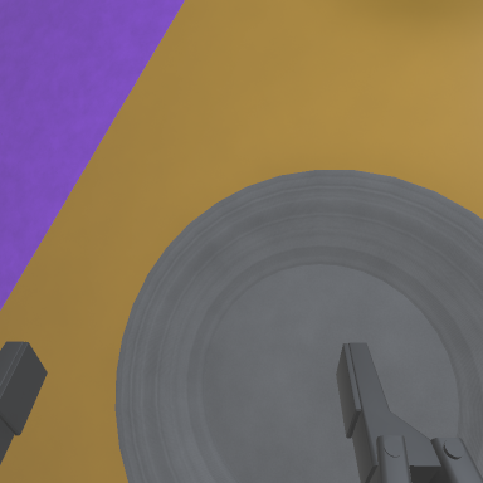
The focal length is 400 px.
Input: Report fingertip-to-plate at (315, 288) range.
Output: 12.1 centimetres
Input: Is the point at (433, 113) leftward or rightward of the gripper?
Output: right
Input: Say whether the arm needs to shift left or right to align with the point at (144, 121).
Output: left
Input: Which direction, left or right, aligns the end effector with the point at (444, 209)?
Output: right
